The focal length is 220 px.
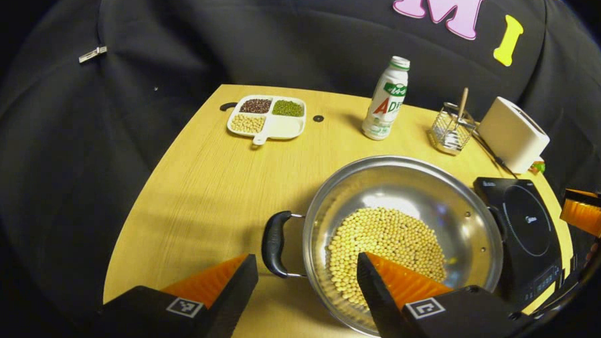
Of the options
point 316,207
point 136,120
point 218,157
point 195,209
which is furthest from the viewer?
point 136,120

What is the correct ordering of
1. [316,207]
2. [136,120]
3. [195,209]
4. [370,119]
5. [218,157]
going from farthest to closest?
[136,120]
[370,119]
[218,157]
[195,209]
[316,207]

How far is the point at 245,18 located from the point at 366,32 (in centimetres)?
35.7

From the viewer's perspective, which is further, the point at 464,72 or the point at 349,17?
the point at 464,72

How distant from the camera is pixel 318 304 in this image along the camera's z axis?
0.682 feet

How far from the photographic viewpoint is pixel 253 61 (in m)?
0.55

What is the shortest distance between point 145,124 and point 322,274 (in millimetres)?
702

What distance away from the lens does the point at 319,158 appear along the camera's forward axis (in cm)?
38.9

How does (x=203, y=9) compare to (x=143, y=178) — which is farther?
(x=143, y=178)

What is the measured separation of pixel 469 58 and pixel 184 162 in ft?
3.15

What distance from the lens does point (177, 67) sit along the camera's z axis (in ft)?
1.63

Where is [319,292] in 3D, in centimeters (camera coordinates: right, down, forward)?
(1.5, 12.2, 15.6)

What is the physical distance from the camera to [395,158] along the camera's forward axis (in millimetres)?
287

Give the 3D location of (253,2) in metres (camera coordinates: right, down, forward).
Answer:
(-0.133, -0.508, 0.400)

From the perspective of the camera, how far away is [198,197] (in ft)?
0.97

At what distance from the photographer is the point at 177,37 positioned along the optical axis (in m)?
0.42

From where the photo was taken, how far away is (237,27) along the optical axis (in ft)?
1.48

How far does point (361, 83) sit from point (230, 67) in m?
0.42

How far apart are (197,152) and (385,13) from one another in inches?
26.23

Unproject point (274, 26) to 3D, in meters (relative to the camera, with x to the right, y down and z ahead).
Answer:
(-0.076, -0.449, 0.470)

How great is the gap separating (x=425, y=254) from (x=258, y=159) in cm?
32.5

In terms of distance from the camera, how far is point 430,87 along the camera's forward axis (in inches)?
24.51

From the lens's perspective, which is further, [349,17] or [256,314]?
[349,17]
